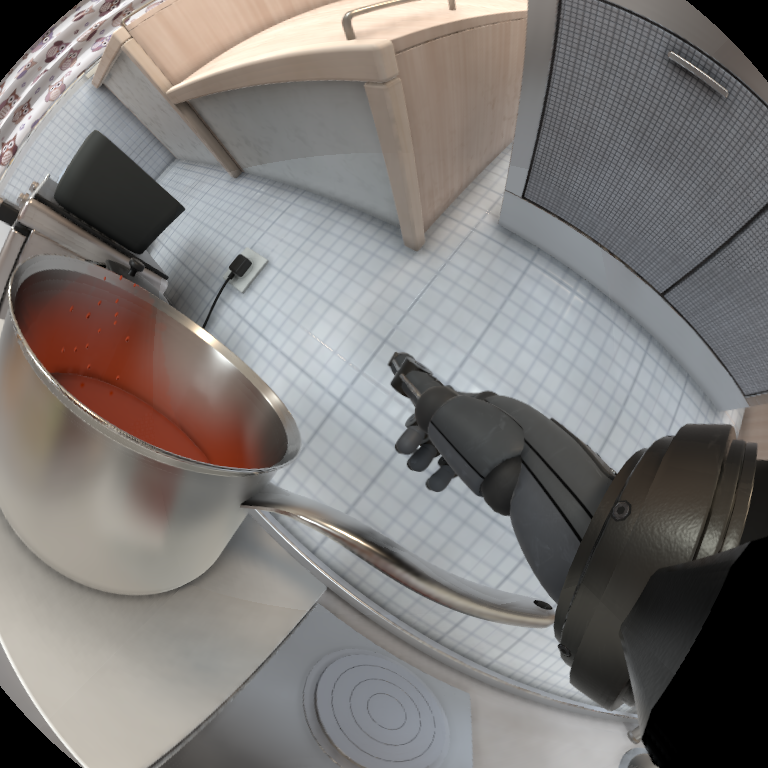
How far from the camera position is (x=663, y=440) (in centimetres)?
4.1

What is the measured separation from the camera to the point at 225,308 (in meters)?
0.527

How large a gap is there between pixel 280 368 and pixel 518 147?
19.61 inches

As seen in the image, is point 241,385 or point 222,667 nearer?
point 222,667

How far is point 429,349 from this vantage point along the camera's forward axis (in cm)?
43.5

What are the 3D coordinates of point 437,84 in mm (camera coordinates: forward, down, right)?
(220, -363, 65)

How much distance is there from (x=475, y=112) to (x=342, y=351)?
0.461 metres

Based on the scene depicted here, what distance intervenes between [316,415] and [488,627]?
0.453m

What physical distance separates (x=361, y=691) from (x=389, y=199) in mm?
676

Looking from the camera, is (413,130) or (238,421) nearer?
(238,421)

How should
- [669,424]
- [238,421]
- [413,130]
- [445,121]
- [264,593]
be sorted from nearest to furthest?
[264,593]
[238,421]
[413,130]
[445,121]
[669,424]

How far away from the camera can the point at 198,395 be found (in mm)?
202

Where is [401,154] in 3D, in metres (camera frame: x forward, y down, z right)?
(0.263, -0.260, 0.020)

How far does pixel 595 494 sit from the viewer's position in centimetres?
4.9

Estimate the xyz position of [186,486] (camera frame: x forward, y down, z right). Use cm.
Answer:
(7.2, 3.1, -6.0)

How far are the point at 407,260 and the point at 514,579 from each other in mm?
545

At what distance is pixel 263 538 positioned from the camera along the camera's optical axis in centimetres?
18.4

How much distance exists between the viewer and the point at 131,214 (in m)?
0.259

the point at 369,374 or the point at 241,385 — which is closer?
the point at 241,385

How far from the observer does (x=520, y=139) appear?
25.7 cm

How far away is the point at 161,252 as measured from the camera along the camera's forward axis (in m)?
0.628

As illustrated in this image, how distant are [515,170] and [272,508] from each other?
47.1 centimetres

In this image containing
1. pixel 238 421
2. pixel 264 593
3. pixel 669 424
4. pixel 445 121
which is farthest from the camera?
pixel 669 424
